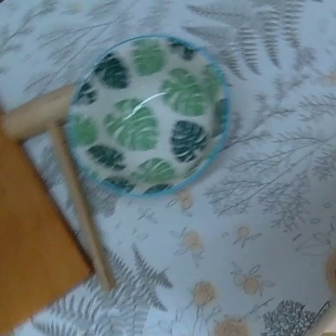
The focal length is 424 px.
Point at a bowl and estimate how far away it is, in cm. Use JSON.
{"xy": [145, 115], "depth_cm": 35.7}
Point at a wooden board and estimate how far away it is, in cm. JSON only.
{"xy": [0, 256], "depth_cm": 35.5}
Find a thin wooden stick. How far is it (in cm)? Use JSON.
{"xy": [81, 207], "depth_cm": 35.4}
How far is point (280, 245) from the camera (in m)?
0.334
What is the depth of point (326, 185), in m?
0.334
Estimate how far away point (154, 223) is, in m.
0.354
